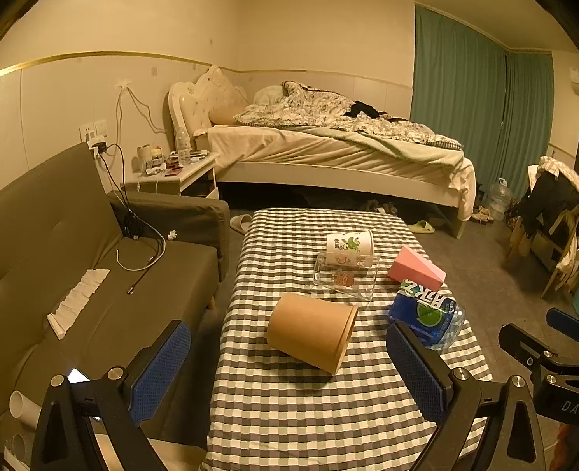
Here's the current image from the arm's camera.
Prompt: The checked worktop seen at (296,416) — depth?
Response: 20.9 centimeters

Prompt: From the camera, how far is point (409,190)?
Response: 143.5 centimeters

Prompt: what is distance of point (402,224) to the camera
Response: 58.9 centimeters

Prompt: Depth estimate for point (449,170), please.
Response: 130.2 centimeters

